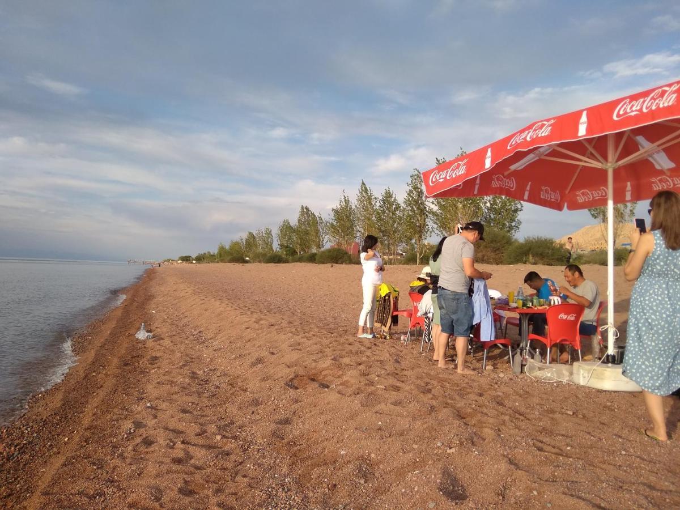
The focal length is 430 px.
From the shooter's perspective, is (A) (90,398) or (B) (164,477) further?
(A) (90,398)

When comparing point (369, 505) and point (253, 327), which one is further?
point (253, 327)

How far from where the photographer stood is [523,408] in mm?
3877

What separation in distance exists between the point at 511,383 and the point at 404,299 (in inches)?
342

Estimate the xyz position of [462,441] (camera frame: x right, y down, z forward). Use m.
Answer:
(0.88, 1.33, 3.07)

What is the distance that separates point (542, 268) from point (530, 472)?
16.7 meters

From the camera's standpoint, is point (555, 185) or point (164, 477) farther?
point (555, 185)

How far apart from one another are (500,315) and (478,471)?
3.91 metres

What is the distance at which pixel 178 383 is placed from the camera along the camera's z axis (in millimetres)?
5590

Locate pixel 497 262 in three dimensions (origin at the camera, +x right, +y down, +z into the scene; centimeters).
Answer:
(862, 42, 2358)

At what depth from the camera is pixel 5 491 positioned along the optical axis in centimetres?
328

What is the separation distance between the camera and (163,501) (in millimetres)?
2832

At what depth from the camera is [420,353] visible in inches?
245

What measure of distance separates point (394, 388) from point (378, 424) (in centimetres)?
85

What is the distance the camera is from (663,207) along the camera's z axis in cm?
314

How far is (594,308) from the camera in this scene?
18.4 ft

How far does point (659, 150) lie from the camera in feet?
16.6

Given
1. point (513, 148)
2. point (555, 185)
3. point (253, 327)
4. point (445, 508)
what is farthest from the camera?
point (253, 327)

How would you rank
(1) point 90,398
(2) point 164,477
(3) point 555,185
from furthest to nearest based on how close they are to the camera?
1. (3) point 555,185
2. (1) point 90,398
3. (2) point 164,477

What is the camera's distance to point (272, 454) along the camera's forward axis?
11.3 feet

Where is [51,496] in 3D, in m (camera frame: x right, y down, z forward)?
(-2.06, 1.72, 3.08)

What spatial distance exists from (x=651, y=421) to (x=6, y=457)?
18.6 feet

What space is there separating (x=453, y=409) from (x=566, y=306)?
2248 millimetres
